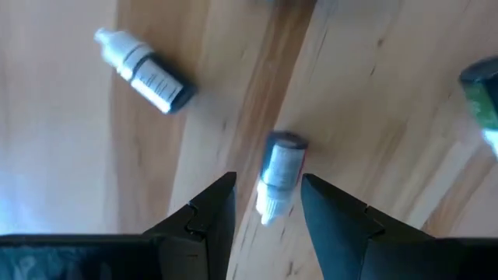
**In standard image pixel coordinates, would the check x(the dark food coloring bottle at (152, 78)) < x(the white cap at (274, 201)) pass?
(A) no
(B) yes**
(B) yes

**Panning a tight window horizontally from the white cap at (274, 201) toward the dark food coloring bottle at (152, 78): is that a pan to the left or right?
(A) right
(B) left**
(B) left

